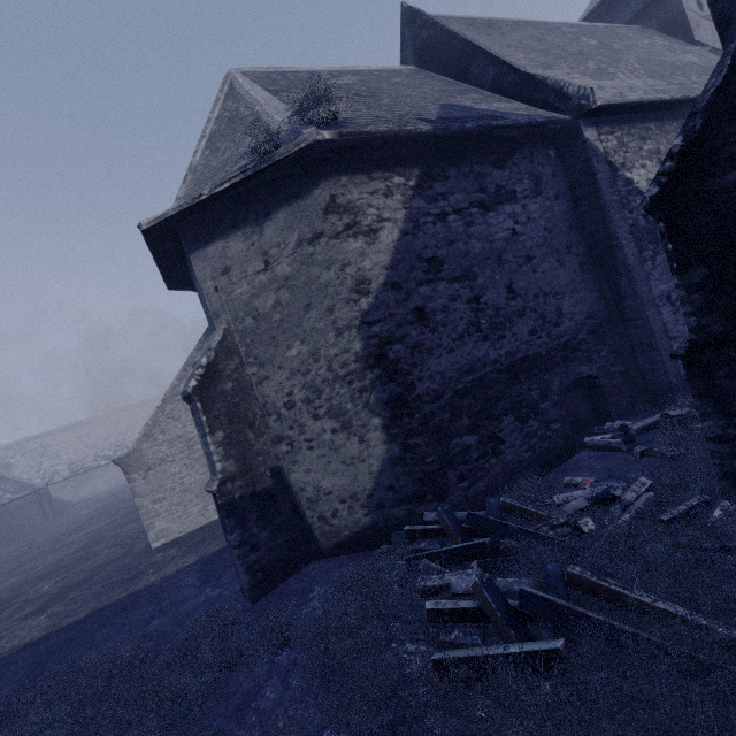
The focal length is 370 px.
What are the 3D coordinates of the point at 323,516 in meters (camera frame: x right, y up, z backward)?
(-0.88, -2.95, -7.28)

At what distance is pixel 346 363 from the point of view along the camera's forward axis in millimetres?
6750

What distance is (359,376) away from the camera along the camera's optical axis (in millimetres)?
6707

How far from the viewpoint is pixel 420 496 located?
21.8 feet

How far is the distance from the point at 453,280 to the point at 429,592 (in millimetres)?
5292

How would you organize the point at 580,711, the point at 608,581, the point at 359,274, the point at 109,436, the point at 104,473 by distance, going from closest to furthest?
the point at 580,711 < the point at 608,581 < the point at 359,274 < the point at 104,473 < the point at 109,436

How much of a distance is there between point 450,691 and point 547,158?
1008cm

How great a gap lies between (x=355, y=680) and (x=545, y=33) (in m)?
18.2

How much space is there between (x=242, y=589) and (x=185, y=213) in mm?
7201

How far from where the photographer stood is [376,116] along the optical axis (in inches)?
284

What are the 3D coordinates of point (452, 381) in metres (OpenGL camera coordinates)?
(1.58, -0.25, -6.89)

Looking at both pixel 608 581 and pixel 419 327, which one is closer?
pixel 608 581

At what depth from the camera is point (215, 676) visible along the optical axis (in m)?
4.67

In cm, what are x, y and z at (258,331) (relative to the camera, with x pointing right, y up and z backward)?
(-215, 71, -722)

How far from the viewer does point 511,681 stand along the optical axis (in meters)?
3.06

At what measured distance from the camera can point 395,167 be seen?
7.00 metres

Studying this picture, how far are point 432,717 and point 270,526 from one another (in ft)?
14.7

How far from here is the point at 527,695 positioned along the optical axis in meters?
3.07

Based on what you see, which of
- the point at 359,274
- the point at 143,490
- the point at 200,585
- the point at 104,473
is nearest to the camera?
the point at 359,274

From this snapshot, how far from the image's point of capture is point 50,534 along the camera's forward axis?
2403 centimetres

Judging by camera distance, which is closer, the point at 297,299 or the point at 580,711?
the point at 580,711

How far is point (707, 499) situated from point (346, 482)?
5.28 meters

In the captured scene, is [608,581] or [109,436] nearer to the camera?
[608,581]
